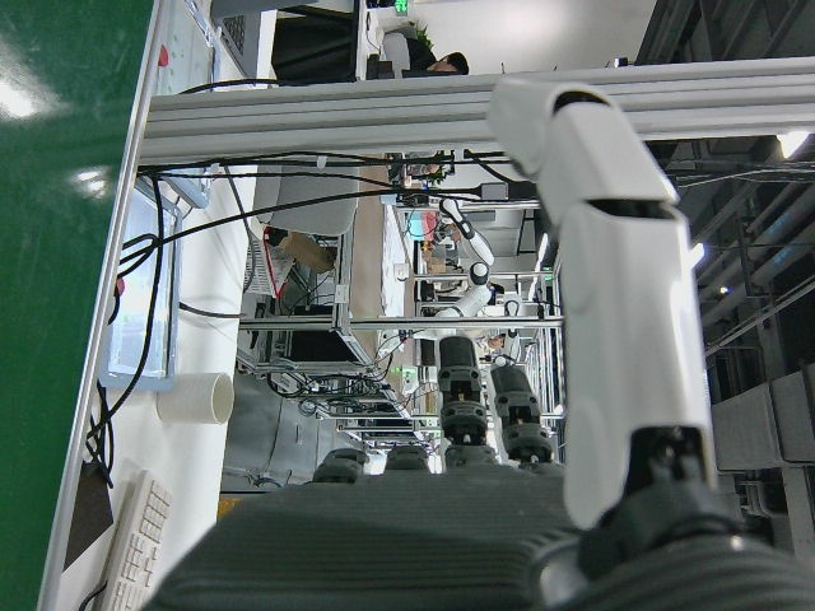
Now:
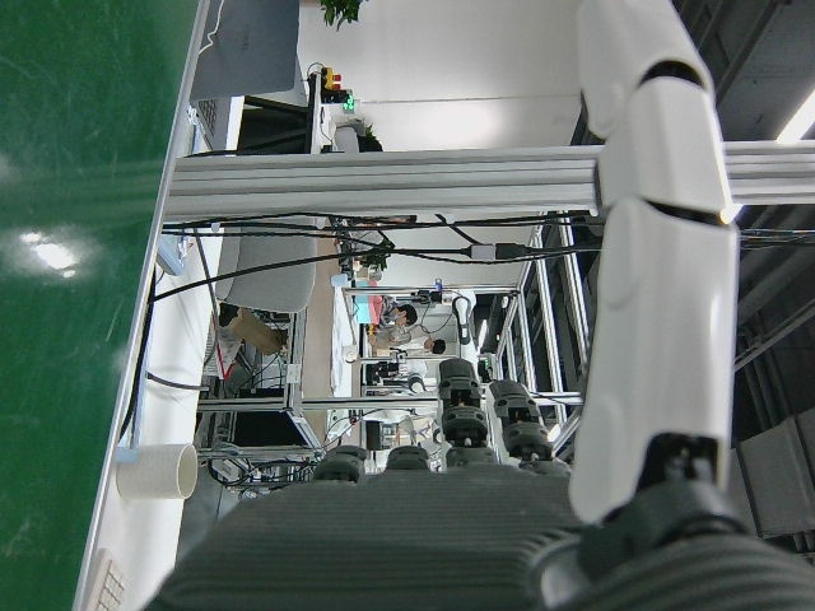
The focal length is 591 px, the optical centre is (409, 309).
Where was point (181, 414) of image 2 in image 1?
[221, 341]
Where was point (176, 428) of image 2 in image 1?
[216, 355]
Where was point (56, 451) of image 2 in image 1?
[11, 428]
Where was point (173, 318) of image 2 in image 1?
[207, 248]
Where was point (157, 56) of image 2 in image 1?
out of view
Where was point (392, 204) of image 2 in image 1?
[395, 140]
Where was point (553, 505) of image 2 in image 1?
on the gripper
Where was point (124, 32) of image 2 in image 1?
out of view
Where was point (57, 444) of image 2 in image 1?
[12, 422]
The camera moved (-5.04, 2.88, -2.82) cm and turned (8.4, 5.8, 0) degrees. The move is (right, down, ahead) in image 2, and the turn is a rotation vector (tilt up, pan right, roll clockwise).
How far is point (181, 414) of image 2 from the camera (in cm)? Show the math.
Match in image 1: (221, 341)
Lens distortion: small
With the camera's turn undone = (221, 341) rotated by (-8.4, -5.8, 0) degrees = (148, 432)
Parallax in x = 148 - 181 = -33 px
Pixels from centre = 148 - 409 = -261 px
Depth = (focal length × move right - pixels from centre × move ahead) / parallax = (591 × (-5.04) - (-261) × (-2.82)) / (-33) = (-2978.64 - 736.02) / (-33) = -3714.66 / (-33) = 112.6 cm
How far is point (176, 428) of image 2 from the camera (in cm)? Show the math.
Match in image 1: (216, 355)
Lens distortion: small
With the camera's turn undone = (216, 355) rotated by (-8.4, -5.8, 0) degrees = (142, 448)
Parallax in x = 142 - 176 = -34 px
Pixels from centre = 142 - 409 = -267 px
Depth = (focal length × move right - pixels from centre × move ahead) / parallax = (591 × (-5.04) - (-267) × (-2.82)) / (-34) = (-2978.64 - 752.94) / (-34) = -3731.58 / (-34) = 109.8 cm
